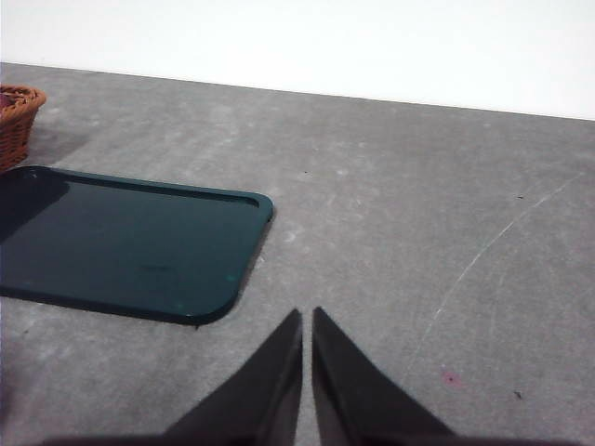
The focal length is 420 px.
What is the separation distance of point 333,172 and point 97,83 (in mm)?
472

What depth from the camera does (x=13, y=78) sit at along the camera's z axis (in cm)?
69.6

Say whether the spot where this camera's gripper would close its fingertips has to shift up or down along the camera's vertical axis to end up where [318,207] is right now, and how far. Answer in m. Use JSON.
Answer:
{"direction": "up", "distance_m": 0.043}

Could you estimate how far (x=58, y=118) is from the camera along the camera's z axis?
21.84 inches

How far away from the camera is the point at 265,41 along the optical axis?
26.56 inches

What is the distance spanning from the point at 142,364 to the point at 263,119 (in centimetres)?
41.8

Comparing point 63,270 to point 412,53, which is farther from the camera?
point 412,53

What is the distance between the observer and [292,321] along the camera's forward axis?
11.2cm

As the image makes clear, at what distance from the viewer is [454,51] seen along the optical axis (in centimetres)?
63.7

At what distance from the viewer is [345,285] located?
30.9cm

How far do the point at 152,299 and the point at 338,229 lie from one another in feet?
0.548

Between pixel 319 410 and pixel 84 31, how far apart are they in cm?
81.0

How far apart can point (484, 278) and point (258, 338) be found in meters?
0.180

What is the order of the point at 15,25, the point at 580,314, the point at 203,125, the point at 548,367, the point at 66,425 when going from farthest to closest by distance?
1. the point at 15,25
2. the point at 203,125
3. the point at 580,314
4. the point at 548,367
5. the point at 66,425

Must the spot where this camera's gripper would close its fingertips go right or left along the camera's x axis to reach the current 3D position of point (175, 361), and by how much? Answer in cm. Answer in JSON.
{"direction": "left", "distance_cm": 7.7}

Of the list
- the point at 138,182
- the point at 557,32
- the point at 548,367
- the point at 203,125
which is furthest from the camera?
the point at 557,32

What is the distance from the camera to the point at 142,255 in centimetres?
32.1

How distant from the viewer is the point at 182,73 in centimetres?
72.6

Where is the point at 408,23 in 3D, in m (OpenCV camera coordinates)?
(0.154, -0.296, 0.628)

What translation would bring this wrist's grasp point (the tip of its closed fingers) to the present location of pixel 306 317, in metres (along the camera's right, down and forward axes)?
(0.000, 0.035, 0.158)

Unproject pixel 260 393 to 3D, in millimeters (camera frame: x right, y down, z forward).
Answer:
(-8, 32, 78)

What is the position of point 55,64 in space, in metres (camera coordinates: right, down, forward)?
(-0.450, -0.284, 0.758)

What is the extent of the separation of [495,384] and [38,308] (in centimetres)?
29.0

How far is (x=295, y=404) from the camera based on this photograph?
105 mm

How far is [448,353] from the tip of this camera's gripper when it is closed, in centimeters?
17.2

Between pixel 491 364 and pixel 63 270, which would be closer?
pixel 491 364

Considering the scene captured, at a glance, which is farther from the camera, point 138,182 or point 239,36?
point 239,36
